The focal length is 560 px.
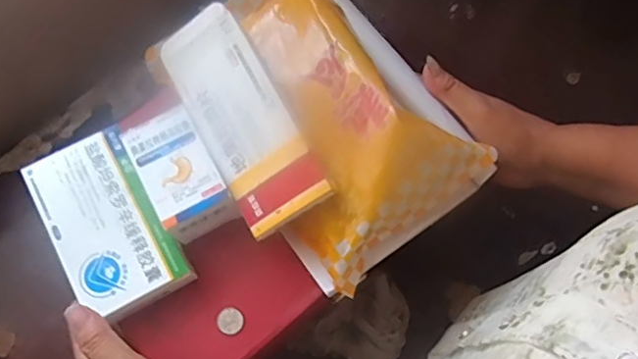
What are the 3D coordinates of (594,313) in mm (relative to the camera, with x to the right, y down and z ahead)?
(128, 62, 259)

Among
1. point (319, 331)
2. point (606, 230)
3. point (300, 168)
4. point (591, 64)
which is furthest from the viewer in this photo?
point (591, 64)

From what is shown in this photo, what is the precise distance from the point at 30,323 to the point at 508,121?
487 millimetres

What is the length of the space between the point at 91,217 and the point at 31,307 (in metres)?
0.230

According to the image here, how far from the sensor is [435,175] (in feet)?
1.264

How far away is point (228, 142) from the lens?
396 mm

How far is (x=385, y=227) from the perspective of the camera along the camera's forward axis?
393 mm

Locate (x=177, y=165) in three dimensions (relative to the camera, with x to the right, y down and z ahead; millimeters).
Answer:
(-99, -10, 394)

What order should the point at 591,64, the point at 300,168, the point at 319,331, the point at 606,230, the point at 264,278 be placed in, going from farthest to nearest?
the point at 591,64, the point at 319,331, the point at 264,278, the point at 300,168, the point at 606,230

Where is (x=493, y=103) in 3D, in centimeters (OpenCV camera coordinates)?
(13.2, -5.7, 42.6)

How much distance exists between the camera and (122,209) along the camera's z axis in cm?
40.1

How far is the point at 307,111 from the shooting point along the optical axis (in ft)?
1.322

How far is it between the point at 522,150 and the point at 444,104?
6.9 cm

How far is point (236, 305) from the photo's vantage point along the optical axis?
0.410 metres

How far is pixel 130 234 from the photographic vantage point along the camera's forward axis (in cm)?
39.6

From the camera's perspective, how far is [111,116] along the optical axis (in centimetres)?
60.3

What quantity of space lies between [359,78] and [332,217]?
0.098 metres

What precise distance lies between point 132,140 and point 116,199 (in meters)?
0.044

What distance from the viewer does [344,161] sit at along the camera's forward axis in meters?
0.392

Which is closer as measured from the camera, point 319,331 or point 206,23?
point 206,23

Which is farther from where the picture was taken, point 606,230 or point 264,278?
point 264,278

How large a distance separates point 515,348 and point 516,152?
0.610 ft

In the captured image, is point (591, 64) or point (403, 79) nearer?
point (403, 79)
